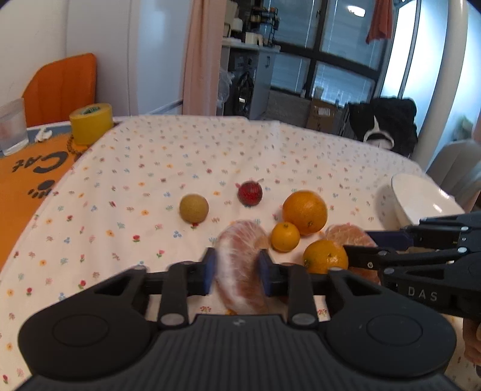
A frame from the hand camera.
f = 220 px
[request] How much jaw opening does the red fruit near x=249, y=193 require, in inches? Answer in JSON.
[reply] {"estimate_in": 1.0}
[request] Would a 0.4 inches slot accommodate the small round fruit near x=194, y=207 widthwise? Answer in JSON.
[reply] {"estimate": false}
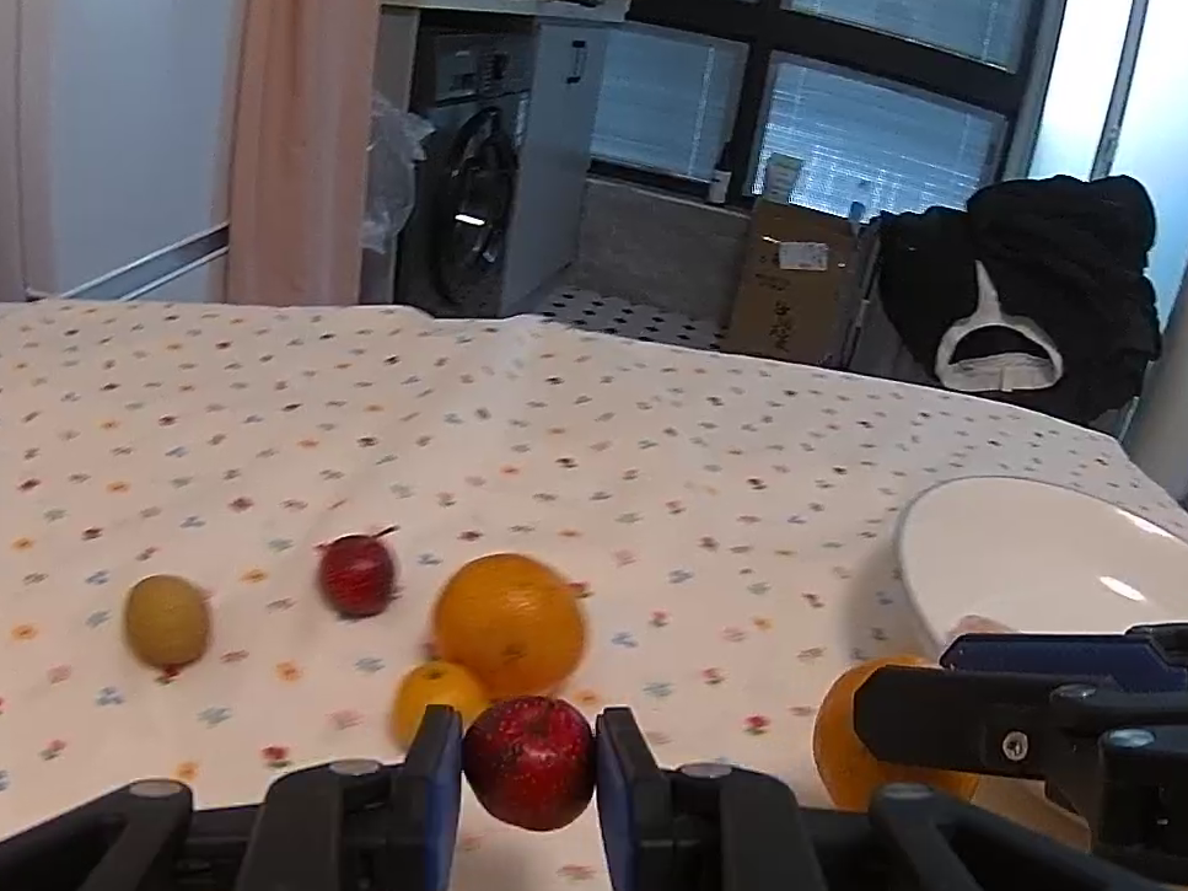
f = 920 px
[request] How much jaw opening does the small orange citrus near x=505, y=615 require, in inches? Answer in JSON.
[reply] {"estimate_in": 1.6}
